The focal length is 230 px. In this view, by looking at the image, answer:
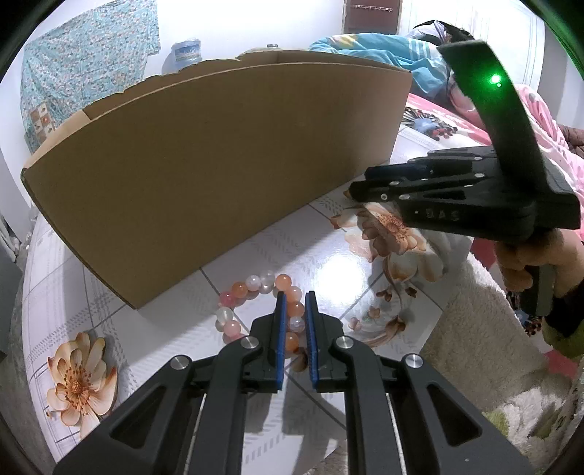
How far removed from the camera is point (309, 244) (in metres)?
0.160

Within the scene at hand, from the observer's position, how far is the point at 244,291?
131mm

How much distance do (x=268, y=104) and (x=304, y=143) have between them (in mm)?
42

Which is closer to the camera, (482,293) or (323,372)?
(323,372)

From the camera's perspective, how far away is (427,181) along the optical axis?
4.59 inches

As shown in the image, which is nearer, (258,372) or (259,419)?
(258,372)

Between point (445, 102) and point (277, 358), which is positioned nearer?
point (277, 358)

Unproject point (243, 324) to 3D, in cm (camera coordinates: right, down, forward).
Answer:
(-2.8, 4.5, 12.2)

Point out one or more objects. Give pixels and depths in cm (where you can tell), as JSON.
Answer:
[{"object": "open cardboard box", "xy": [219, 154], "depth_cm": 9.7}, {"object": "bead bracelet", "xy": [256, 289]}, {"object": "flowered table", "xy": [329, 263], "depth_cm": 15.0}]

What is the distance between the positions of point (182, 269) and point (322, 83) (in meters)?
0.142

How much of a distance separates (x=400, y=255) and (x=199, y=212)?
14.0 centimetres

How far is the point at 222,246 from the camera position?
144mm

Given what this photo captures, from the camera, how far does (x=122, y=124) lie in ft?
0.184

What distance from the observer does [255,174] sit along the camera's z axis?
0.123 metres

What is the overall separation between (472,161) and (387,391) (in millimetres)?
164

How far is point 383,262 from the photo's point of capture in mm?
151

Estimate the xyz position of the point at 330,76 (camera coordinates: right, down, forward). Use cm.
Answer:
(2.3, -9.8, 10.2)

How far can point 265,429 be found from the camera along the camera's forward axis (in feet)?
0.281
